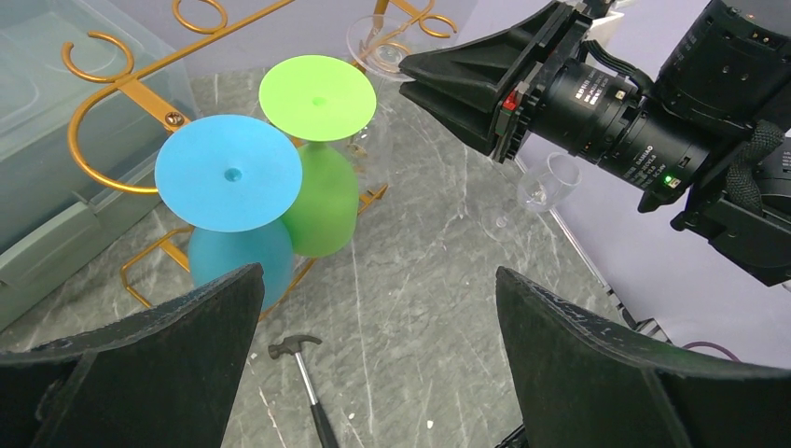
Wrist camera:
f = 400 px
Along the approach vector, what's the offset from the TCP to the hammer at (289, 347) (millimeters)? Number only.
118

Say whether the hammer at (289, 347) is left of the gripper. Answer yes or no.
yes

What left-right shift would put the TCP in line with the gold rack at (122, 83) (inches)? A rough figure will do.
left: 6

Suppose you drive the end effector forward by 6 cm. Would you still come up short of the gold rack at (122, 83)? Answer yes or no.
yes

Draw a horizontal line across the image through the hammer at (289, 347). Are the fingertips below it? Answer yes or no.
no

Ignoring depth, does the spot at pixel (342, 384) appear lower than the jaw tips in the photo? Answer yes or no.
yes

